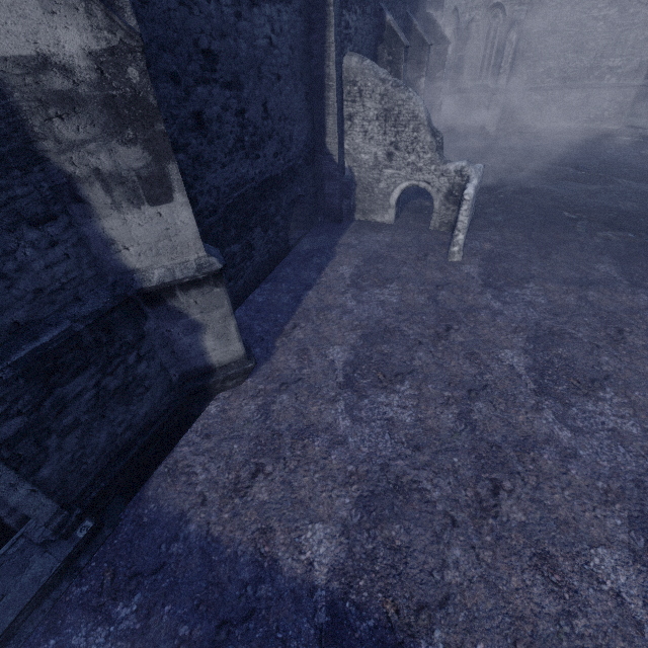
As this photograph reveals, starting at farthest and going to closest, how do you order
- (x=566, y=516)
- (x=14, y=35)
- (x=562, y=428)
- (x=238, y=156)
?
(x=238, y=156)
(x=562, y=428)
(x=566, y=516)
(x=14, y=35)

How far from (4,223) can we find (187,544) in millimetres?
4147

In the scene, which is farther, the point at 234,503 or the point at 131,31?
the point at 234,503

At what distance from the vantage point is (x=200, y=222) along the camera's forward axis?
630 cm

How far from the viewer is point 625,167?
567 inches

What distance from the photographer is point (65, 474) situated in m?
4.00

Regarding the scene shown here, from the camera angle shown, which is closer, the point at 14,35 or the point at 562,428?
the point at 14,35

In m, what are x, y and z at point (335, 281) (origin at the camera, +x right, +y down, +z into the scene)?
(0.31, -1.12, 8.65)

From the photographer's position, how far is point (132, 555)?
405 cm

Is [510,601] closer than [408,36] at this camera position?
Yes

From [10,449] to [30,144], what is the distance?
3159 millimetres

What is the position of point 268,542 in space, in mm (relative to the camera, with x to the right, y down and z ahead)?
(-692, 2736, 4062)

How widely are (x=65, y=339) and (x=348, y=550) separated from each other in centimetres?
416

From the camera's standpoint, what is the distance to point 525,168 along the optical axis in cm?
1523

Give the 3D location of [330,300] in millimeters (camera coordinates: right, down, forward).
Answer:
(163, -589, 8016)

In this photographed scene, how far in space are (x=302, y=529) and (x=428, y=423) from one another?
245 cm

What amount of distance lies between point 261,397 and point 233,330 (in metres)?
1.32

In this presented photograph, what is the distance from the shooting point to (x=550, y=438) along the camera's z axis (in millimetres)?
4871

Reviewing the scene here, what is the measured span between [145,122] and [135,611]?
5457 millimetres

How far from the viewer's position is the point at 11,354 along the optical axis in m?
3.38

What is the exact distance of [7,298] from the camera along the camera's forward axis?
3.34m

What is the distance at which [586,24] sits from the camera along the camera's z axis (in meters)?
16.9

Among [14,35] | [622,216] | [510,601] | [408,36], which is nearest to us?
[14,35]
